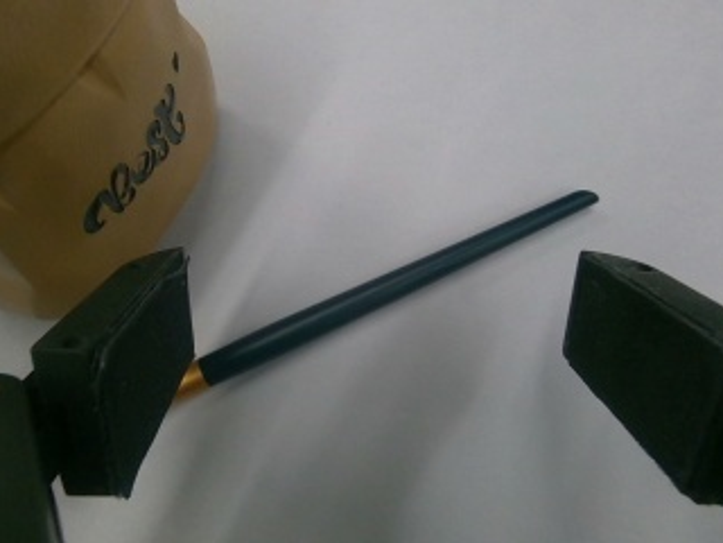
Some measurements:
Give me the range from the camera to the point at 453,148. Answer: Roughly 139 millimeters.
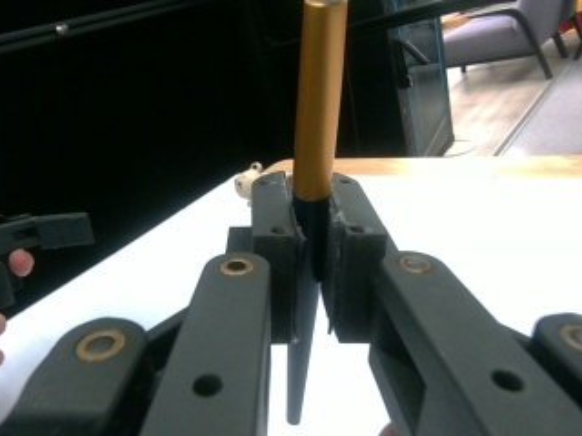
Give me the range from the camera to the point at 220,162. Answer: Roughly 1381 millimeters.
